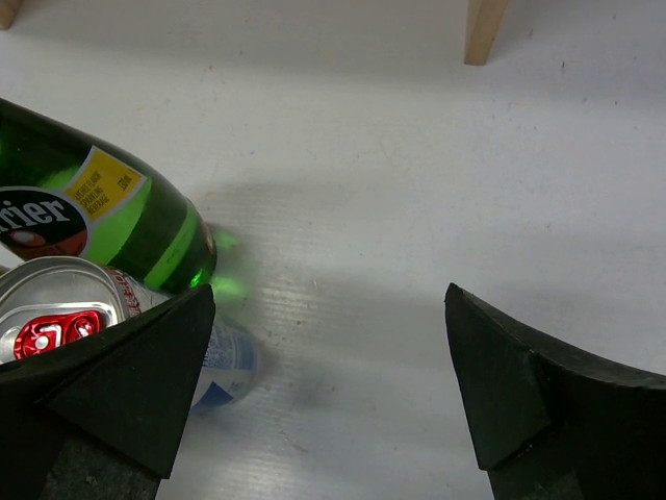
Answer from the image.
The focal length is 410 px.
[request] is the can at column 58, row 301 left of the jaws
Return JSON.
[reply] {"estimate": true}
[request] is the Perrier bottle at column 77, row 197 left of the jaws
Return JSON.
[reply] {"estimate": true}
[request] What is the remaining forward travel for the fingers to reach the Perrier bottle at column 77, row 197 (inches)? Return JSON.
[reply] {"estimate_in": 1.0}
